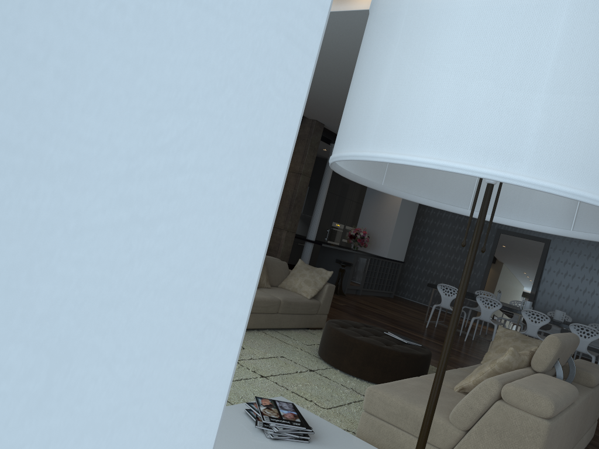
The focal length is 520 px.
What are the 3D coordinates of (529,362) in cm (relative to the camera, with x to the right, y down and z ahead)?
(150, 91, 340)

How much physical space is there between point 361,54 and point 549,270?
12.0 m

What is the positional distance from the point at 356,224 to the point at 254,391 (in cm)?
1170

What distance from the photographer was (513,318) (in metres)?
10.1

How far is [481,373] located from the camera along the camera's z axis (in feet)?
11.2

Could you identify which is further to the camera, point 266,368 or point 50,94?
point 266,368

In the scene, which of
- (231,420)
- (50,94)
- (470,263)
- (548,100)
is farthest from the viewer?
(231,420)

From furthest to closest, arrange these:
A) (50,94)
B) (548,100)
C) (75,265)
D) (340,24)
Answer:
(340,24) → (548,100) → (75,265) → (50,94)

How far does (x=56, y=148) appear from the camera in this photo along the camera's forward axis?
0.18 meters

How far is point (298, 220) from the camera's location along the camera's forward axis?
29.9ft

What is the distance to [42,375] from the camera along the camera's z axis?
0.65 ft

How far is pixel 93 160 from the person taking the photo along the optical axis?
0.19m

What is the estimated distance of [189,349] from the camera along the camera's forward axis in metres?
0.25

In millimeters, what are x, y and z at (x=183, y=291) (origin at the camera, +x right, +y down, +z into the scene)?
(-54, 31, 243)

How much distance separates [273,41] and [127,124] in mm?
91

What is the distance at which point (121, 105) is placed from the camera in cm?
20

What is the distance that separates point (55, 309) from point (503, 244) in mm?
13016

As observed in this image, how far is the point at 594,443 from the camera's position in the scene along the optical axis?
4.57 m

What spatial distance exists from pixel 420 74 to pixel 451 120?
11 centimetres

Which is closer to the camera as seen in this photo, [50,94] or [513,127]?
[50,94]

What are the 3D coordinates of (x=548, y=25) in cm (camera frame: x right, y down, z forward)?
(38, -30, 78)

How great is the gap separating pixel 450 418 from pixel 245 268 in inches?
113

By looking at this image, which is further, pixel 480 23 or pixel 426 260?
pixel 426 260
